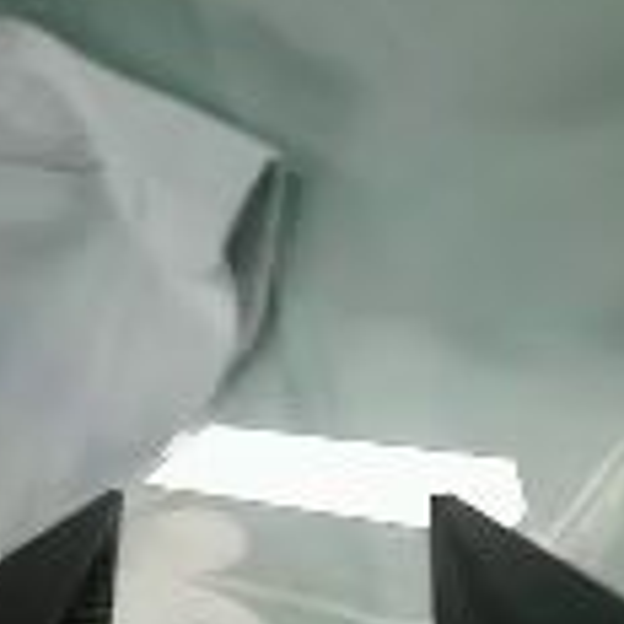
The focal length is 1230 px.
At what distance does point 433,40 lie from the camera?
0.548 feet

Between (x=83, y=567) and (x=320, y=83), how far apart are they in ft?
0.252

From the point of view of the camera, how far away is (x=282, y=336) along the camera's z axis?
209 mm

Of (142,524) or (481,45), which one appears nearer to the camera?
(481,45)

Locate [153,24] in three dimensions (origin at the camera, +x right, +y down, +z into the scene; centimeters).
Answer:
(-2.5, -4.6, 19.5)

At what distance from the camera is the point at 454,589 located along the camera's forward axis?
0.585 feet

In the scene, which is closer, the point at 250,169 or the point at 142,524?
the point at 250,169

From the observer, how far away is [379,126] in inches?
7.03

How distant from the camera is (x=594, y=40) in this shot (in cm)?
15.4

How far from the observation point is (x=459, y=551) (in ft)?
0.573

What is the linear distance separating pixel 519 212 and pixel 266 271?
0.047 m

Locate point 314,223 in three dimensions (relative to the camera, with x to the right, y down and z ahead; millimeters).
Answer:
(0, -14, 194)

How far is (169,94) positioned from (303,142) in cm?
2.7

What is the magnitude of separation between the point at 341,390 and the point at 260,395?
18mm

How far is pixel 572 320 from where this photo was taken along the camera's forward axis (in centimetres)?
17.4

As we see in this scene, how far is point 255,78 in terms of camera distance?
0.615 feet

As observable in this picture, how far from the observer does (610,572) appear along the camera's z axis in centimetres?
19.2

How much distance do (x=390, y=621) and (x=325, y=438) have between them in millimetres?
39

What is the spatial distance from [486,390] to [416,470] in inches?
0.93

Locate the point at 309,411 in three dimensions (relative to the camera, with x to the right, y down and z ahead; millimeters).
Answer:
(-1, 17, 214)
